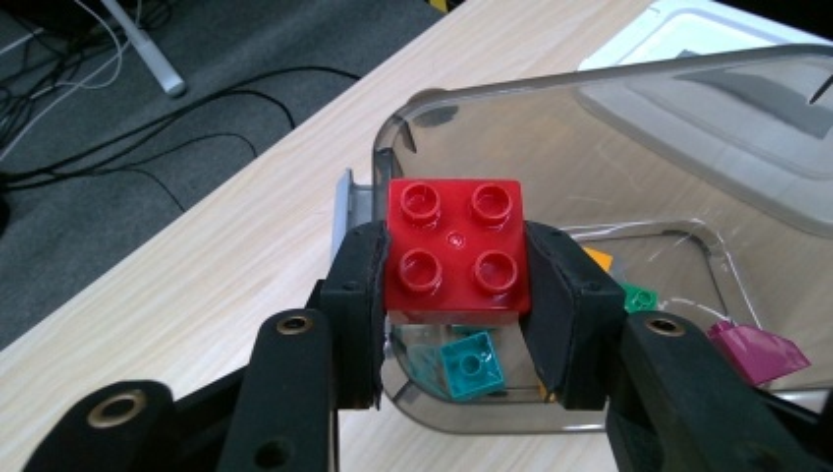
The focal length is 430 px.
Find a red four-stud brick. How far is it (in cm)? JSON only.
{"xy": [454, 244], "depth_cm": 9.9}
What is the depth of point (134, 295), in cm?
34.6
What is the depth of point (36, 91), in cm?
159.3
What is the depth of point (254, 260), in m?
0.345
